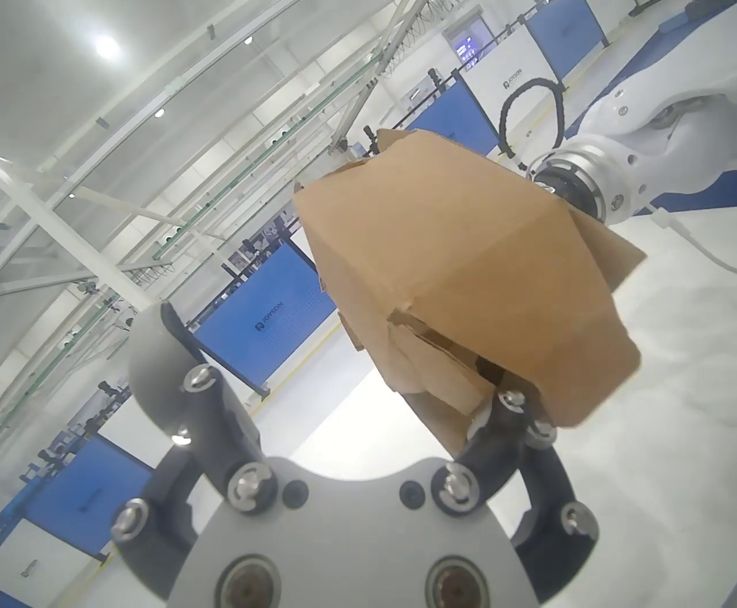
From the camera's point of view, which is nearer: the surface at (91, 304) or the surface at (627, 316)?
The surface at (627, 316).

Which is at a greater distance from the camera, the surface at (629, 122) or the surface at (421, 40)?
The surface at (421, 40).

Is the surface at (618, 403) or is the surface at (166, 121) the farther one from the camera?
The surface at (166, 121).

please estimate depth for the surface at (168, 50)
3.20 m.

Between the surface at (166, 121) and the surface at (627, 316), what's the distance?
5.81 m.

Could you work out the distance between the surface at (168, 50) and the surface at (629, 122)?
5.05 m.

